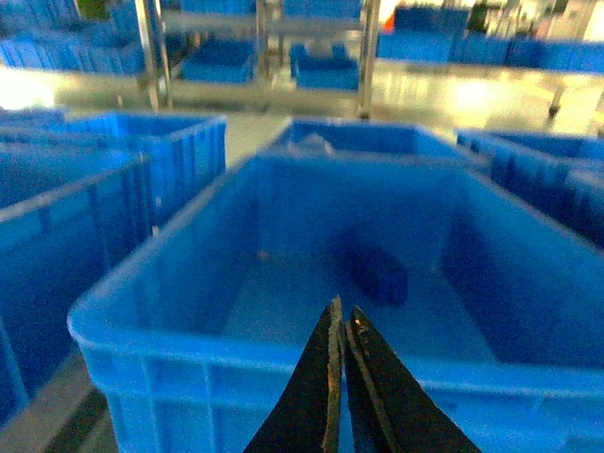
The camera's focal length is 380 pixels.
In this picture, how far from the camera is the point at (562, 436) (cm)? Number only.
15.0
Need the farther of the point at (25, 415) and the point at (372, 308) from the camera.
point at (372, 308)
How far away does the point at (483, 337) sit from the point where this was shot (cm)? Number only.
43.5
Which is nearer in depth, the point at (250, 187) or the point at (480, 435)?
point at (480, 435)
